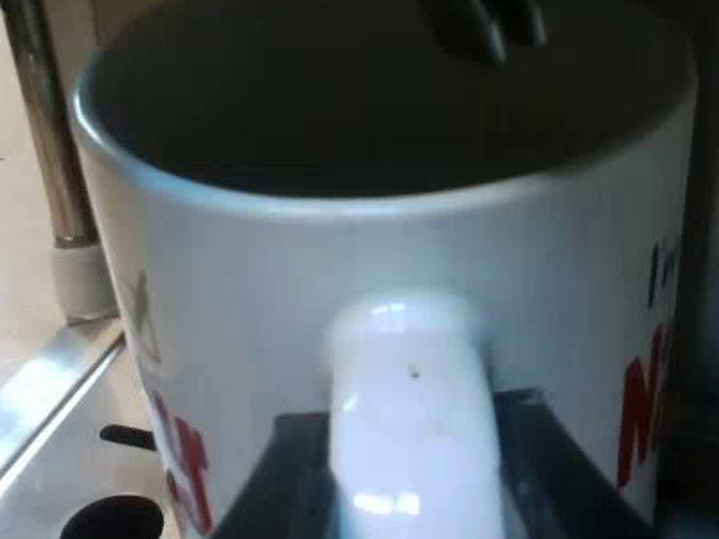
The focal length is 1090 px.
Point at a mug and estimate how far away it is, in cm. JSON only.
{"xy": [378, 229], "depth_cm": 11.5}
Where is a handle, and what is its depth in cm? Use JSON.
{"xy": [414, 448], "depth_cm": 10.0}
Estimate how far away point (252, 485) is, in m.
0.094
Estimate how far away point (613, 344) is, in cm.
14.1
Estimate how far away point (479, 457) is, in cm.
10.0
